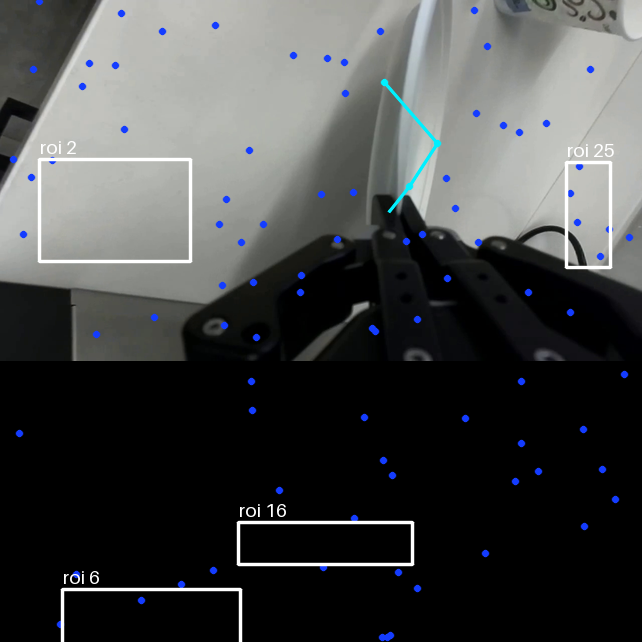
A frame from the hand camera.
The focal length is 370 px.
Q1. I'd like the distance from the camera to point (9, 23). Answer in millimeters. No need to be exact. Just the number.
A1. 821

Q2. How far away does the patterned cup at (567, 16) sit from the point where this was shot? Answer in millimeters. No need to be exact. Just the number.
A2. 295

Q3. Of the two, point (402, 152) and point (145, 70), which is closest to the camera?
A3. point (402, 152)

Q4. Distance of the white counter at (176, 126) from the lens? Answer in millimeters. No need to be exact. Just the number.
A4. 240

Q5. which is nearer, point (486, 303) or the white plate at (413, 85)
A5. point (486, 303)

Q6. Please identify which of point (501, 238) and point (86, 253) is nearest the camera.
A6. point (501, 238)

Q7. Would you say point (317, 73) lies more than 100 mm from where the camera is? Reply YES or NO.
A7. YES

